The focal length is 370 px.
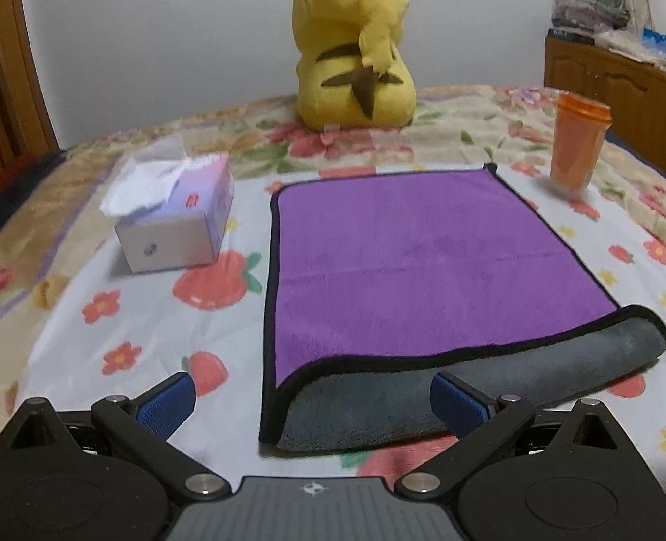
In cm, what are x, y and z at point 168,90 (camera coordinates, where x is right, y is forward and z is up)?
(-73.2, 139.9, 83.1)

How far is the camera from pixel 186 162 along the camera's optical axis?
1.215 feet

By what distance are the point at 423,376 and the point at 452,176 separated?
1.057ft

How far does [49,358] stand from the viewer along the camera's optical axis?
0.230 m

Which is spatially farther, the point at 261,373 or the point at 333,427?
the point at 261,373

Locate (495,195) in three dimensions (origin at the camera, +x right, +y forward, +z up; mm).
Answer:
(195, 403, 92)

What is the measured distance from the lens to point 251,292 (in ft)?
0.945

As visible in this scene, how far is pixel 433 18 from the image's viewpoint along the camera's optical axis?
4.464 ft

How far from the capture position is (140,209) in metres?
0.294

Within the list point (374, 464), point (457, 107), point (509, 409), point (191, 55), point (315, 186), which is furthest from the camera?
point (191, 55)

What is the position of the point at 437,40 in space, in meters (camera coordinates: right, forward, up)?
(0.498, 1.429, 1.088)

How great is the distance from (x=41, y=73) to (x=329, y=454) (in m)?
2.014

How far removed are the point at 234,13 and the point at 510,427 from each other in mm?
1697

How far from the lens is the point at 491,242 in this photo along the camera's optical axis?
1.068 feet

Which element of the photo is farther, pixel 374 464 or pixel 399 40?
pixel 399 40

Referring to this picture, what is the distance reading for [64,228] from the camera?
422mm

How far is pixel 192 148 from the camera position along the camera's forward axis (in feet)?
2.216

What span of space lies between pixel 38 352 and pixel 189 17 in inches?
61.53

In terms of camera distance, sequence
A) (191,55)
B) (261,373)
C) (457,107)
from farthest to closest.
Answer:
1. (191,55)
2. (457,107)
3. (261,373)

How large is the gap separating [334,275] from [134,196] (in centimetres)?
19.8

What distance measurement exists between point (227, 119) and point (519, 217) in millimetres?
701

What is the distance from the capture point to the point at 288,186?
1.424ft

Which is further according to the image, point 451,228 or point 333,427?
point 451,228
